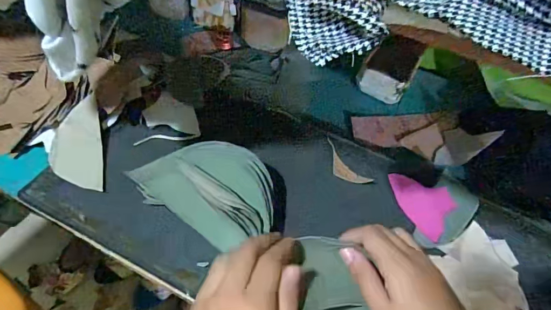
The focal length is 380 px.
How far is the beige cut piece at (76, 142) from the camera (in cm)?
40.6
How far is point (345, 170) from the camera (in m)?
0.43
